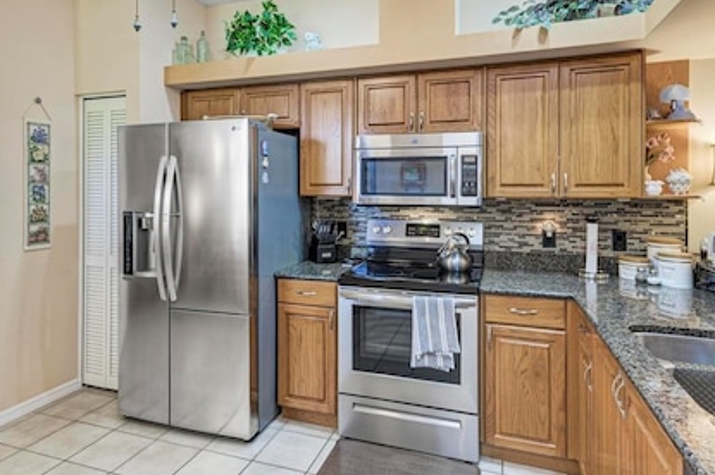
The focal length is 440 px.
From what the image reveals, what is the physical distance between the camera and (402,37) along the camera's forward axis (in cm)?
253

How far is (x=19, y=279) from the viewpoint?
2825mm

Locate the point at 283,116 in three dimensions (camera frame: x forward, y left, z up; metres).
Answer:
(2.98, 0.52, 0.86)

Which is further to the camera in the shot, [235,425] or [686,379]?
[235,425]

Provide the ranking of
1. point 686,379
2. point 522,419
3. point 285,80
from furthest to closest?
point 285,80
point 522,419
point 686,379

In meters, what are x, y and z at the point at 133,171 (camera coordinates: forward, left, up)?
(2.63, 1.38, 0.42)

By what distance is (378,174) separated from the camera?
9.18ft

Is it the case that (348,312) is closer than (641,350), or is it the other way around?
(641,350)

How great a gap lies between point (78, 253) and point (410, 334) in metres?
2.46

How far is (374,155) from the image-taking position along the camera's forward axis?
2771mm

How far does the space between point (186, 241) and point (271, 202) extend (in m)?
0.54

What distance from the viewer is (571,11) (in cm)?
232

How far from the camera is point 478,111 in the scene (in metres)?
2.61

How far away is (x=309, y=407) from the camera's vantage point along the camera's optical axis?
280 centimetres

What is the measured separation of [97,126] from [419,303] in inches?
103

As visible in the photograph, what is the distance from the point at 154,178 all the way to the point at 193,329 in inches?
36.9

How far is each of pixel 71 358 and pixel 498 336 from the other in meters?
2.93

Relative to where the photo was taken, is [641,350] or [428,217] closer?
[641,350]

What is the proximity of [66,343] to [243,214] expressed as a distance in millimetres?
1801

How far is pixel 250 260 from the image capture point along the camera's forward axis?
2.52m

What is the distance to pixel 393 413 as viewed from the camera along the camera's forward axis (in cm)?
258

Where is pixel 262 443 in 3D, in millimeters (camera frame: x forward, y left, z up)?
(2670, 554, -1165)

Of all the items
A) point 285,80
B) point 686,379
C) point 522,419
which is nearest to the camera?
point 686,379
